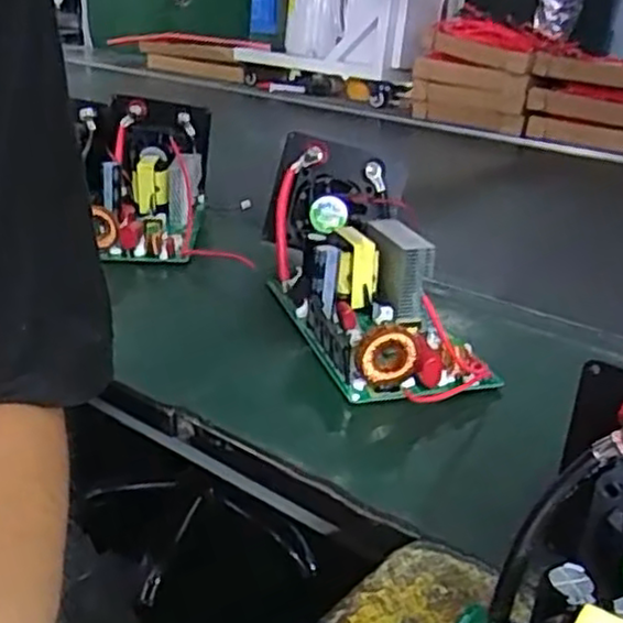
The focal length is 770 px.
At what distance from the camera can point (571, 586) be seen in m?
0.233

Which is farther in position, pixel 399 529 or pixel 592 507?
pixel 399 529

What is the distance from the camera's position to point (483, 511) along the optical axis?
0.339m

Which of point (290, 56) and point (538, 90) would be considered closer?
point (538, 90)

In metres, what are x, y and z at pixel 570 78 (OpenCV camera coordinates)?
(0.453, -0.406, 1.362)

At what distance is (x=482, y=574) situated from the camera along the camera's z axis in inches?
11.55

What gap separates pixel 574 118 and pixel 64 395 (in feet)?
4.027

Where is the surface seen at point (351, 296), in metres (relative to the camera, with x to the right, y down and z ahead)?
(0.027, -0.010, 0.520)

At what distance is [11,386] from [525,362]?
361 millimetres

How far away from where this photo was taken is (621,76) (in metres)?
1.296

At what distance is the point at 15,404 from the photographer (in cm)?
29.6

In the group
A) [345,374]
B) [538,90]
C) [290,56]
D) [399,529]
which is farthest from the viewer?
[290,56]

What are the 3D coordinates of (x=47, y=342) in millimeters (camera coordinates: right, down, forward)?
(-103, 12, 301)

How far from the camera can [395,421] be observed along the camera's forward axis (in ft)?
1.367

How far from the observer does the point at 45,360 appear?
0.305 m

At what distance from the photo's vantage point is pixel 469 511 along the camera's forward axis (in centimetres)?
33.9

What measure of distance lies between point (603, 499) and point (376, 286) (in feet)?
0.993

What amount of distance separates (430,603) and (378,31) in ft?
4.837

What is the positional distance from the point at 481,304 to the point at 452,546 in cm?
30.1

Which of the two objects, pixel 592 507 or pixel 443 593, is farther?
pixel 443 593

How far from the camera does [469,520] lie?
1.085 ft

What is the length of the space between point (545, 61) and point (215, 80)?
2.614ft

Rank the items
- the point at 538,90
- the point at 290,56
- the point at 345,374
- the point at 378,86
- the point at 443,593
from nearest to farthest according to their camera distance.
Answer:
the point at 443,593
the point at 345,374
the point at 538,90
the point at 378,86
the point at 290,56
